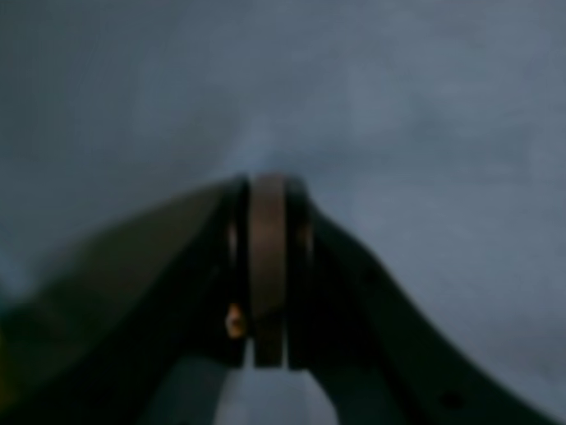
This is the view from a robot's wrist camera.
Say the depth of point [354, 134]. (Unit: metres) 0.117
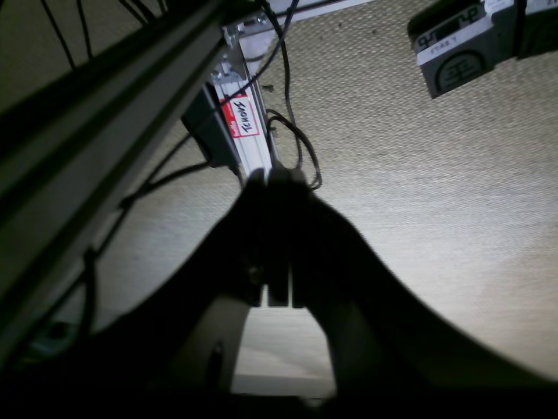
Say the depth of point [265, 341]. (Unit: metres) 1.305
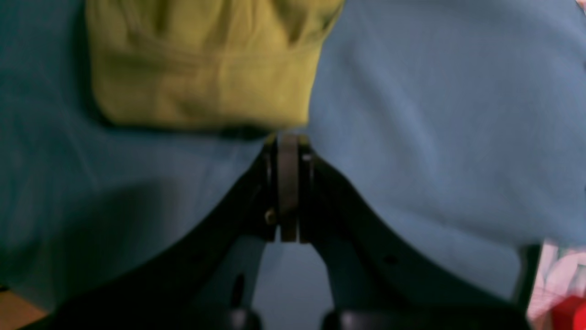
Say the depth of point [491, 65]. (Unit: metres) 0.226
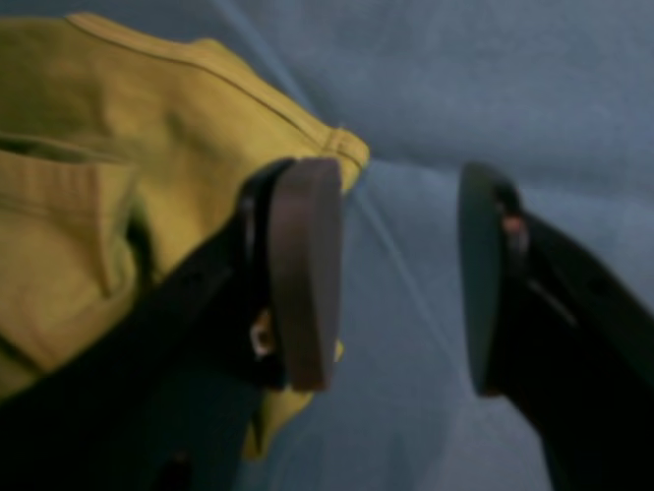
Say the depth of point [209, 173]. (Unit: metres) 0.208
